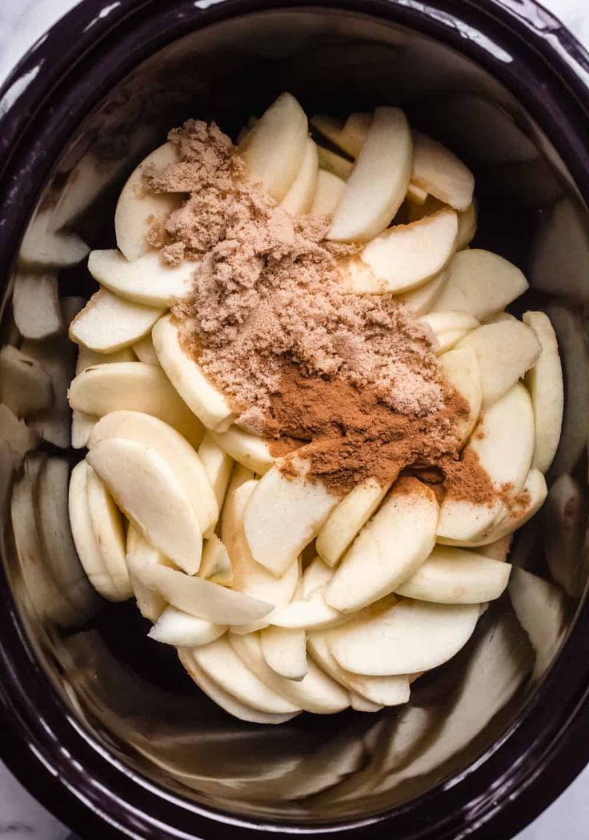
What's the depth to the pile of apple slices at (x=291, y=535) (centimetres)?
About 54.0 cm
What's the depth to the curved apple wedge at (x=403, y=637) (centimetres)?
About 55.1 cm
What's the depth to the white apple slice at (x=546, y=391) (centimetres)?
About 55.1 cm
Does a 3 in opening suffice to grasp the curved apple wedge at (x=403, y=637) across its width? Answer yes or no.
Yes
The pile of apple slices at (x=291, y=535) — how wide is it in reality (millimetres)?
About 197 mm
